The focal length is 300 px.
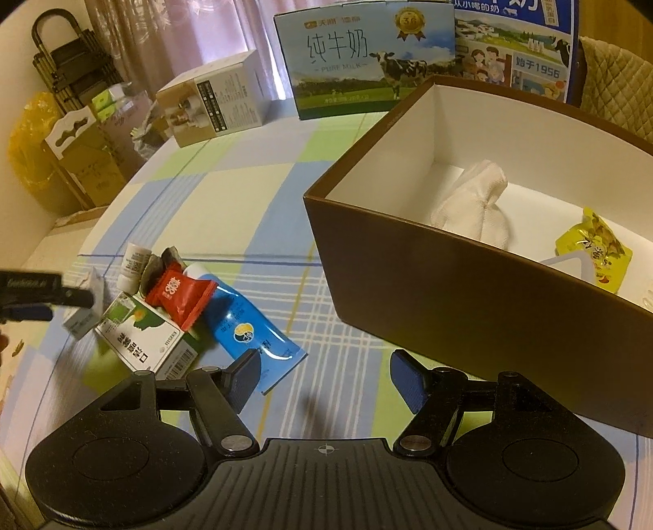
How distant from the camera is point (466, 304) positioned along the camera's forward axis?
0.451ft

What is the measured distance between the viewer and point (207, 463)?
5.1 cm

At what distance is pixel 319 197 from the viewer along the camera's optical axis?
0.468 feet

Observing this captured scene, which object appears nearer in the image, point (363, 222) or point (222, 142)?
point (363, 222)

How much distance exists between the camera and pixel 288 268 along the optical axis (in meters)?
0.28

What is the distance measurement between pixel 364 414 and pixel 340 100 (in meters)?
0.47

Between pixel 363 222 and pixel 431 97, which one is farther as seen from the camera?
pixel 431 97

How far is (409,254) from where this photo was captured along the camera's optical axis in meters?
0.13

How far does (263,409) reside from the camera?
8.04 inches

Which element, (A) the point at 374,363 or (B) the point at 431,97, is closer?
(A) the point at 374,363

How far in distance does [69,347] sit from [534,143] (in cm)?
58.3

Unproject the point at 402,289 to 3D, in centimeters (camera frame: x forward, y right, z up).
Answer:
(15.9, 4.0, -0.4)

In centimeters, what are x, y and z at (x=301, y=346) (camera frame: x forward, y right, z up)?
(23.1, -1.9, -4.9)

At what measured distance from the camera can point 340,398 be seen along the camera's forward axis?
201 millimetres

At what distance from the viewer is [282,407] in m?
0.20

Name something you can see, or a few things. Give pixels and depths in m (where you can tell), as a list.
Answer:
- tissue (478,204): 0.214 m
- yellow packet (595,253)
- white-green box (138,334): 0.225 m
- bottle (132,264): 0.250 m
- blue tube (249,330): 0.240 m
- beige box (212,106): 0.456 m

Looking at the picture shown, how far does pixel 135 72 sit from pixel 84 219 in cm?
96.4

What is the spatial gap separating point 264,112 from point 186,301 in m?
0.44
